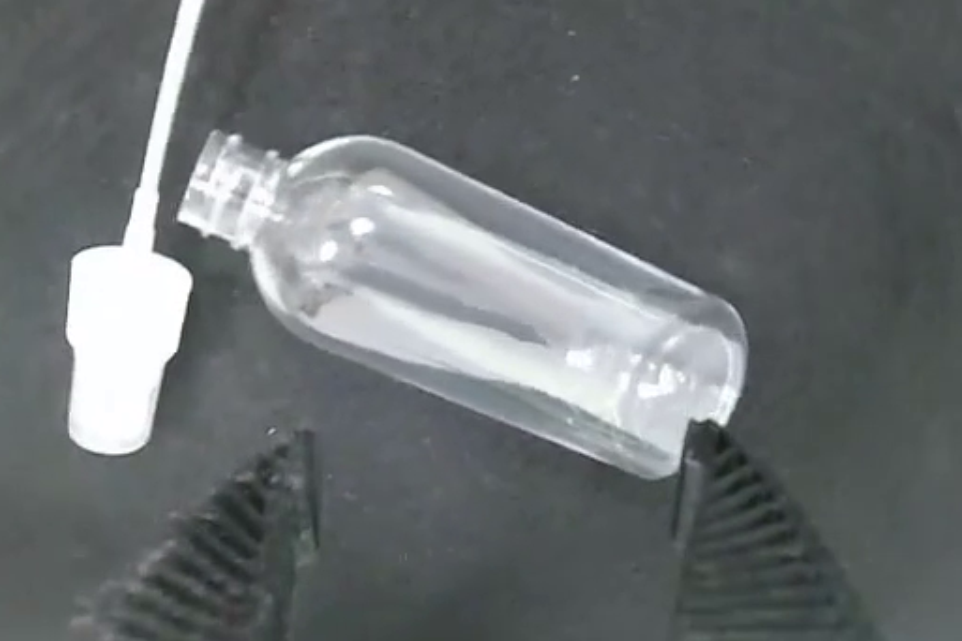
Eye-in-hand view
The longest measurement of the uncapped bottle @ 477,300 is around 140 mm.
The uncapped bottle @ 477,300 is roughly 49 mm across.
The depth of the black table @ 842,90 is 187 mm.
